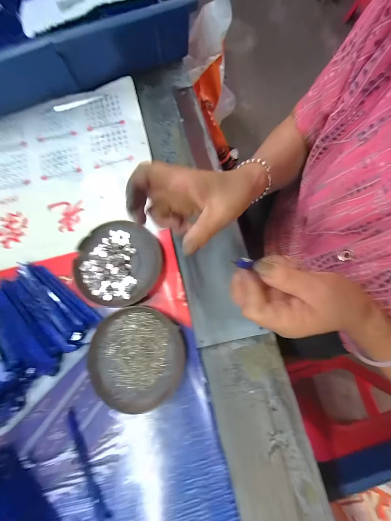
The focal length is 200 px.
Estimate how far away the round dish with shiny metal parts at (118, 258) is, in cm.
27.3
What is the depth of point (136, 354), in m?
0.243
